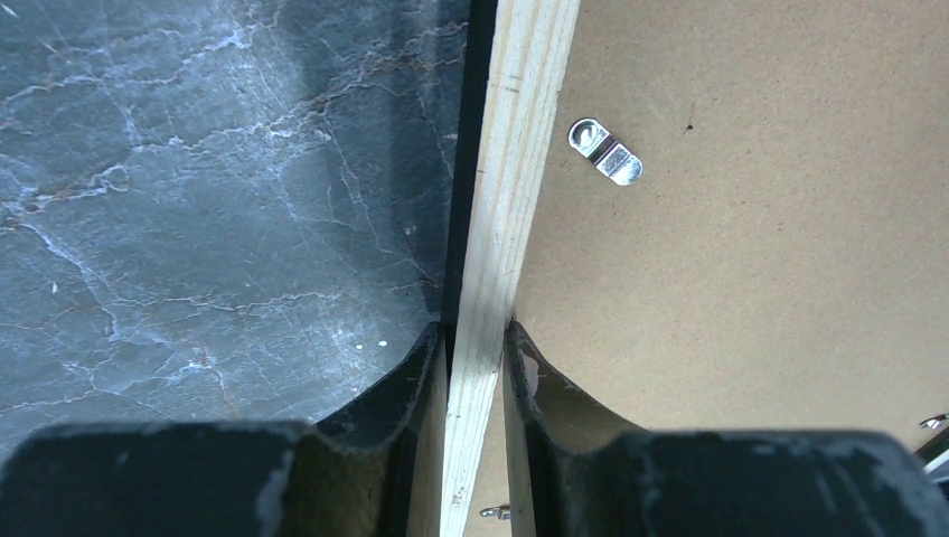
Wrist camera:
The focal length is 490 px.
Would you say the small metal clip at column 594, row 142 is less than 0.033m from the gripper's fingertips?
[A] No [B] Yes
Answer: [A] No
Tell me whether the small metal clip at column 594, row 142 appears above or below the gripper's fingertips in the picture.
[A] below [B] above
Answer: [B] above
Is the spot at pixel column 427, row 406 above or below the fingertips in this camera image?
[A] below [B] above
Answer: [A] below
